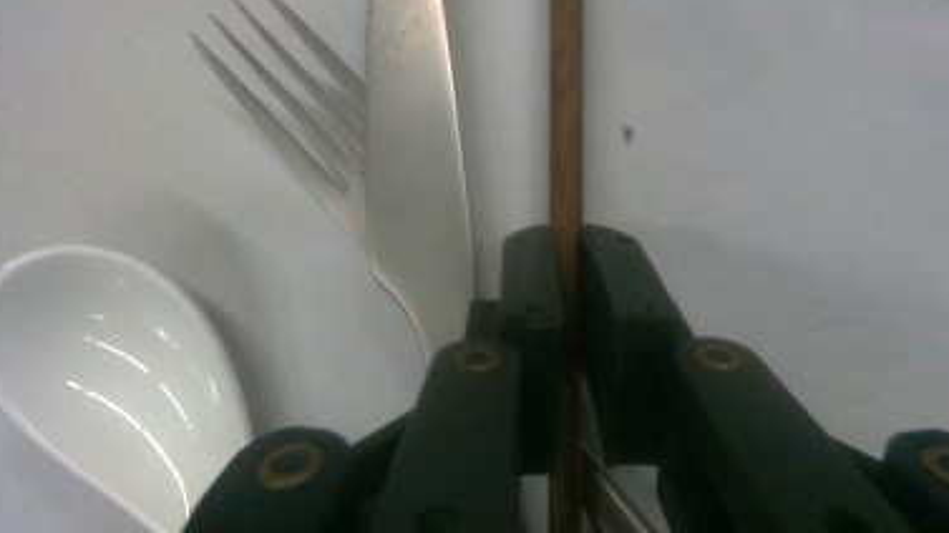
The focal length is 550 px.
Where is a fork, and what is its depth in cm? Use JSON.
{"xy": [353, 207], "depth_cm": 11.9}
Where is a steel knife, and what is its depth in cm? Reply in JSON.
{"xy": [416, 144], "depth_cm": 10.8}
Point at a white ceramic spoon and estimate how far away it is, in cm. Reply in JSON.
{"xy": [109, 370], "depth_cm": 10.7}
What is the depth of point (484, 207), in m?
0.116
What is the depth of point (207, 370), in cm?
10.6
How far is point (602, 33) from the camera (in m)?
0.117
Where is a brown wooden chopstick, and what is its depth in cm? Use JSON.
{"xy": [565, 81], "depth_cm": 10.9}
